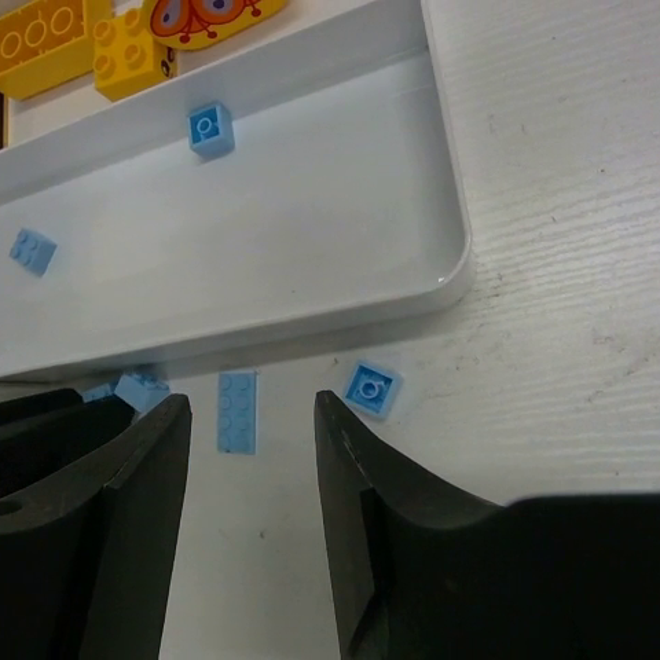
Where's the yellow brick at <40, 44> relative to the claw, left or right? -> left
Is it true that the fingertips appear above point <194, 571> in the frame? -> yes
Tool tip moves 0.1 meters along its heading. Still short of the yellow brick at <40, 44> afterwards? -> yes
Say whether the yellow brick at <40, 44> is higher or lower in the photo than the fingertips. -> higher
